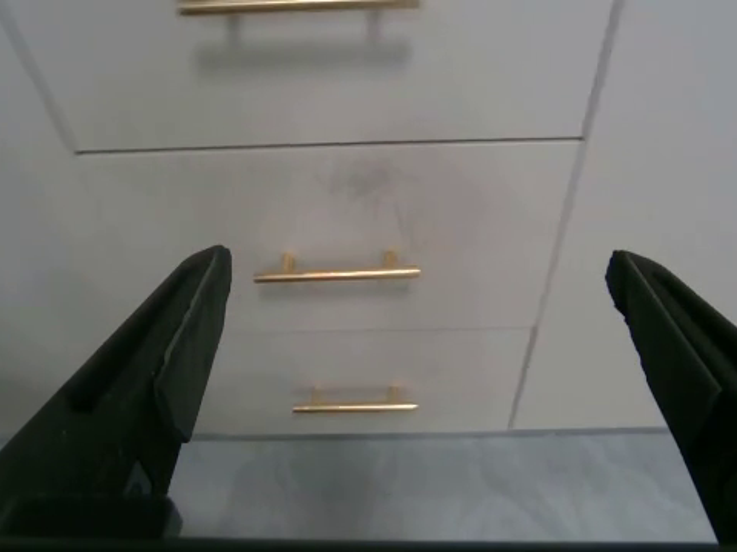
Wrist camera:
3D dist pixel 447,144 to the drawers near 343,200 (m)	0.107
3D dist pixel 131,29 to pixel 42,330 (m)	0.407
3D dist pixel 432,204 to pixel 496,212 (m)	0.065
3D dist pixel 62,178 to pixel 475,500 (m)	0.648
range to pixel 42,330 (m)	0.599
the drawers near 343,200 depth estimate (m)	0.461
pixel 432,204 depth from viewpoint (m)	0.467
